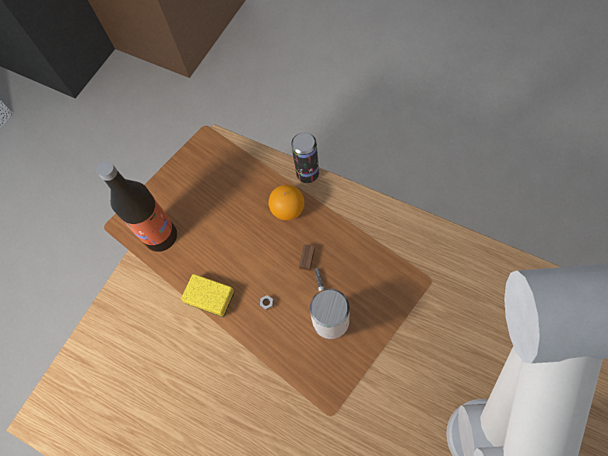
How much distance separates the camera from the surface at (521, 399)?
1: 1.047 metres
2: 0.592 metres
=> 2: 0.592 metres
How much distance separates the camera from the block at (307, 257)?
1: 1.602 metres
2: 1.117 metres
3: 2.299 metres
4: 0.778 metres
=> 2: 1.117 metres
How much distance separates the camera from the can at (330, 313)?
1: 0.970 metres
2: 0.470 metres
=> 1: 0.970 metres
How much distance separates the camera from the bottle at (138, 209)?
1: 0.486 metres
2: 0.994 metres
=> 2: 0.994 metres
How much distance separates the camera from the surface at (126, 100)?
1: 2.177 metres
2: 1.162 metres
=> 1: 2.177 metres
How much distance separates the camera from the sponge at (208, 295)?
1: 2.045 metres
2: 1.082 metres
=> 2: 1.082 metres
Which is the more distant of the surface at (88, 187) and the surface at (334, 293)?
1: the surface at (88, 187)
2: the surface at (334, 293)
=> 1: the surface at (88, 187)
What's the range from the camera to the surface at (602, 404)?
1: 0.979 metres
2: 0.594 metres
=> 1: 0.979 metres
